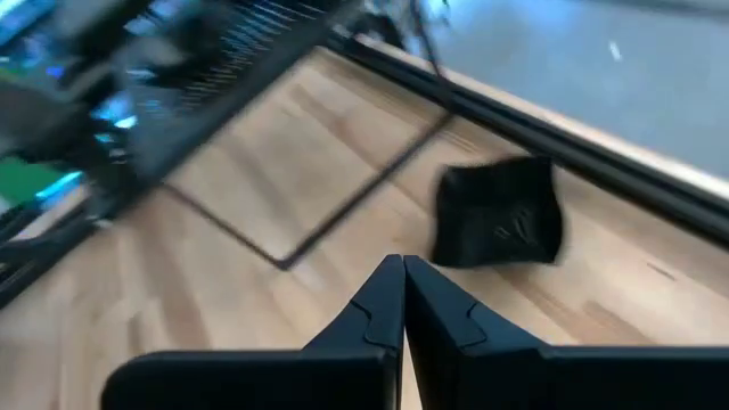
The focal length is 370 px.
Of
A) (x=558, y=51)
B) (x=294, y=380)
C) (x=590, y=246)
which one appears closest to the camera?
(x=294, y=380)

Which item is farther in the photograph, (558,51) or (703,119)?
(558,51)

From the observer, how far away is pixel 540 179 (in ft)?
0.831

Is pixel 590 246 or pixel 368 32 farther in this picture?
pixel 368 32

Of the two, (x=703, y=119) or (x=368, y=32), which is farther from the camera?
(x=703, y=119)

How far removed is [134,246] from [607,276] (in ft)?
1.681

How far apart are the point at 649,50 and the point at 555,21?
45.3cm

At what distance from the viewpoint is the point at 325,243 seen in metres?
0.342

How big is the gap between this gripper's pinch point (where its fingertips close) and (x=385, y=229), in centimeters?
21.4

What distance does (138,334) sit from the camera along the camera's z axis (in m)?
0.378

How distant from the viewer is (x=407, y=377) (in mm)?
245

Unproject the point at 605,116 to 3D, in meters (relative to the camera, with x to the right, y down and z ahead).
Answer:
(0.825, -0.315, 1.295)

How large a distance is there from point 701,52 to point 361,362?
1.783 meters

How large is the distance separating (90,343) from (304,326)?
0.278 meters

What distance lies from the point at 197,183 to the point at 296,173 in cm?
16.7

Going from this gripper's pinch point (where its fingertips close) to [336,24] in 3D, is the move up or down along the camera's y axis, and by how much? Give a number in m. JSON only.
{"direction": "up", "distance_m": 0.141}

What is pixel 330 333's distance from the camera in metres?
0.063

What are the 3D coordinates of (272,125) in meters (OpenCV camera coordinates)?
(-0.132, -0.108, 0.497)

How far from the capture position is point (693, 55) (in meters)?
1.288

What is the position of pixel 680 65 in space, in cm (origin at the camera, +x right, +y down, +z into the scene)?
(108.4, -49.3, 128.6)

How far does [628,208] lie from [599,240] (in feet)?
0.098

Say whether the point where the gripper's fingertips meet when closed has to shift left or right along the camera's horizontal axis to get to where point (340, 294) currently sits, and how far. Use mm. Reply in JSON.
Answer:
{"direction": "left", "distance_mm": 36}

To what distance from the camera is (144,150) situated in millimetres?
250

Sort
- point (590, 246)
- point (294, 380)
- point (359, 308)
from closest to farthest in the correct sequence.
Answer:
point (294, 380) → point (359, 308) → point (590, 246)

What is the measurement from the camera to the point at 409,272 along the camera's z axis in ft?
0.300

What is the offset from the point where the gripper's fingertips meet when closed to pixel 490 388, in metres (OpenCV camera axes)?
(0.005, 0.005, -0.062)

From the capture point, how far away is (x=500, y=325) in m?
0.065
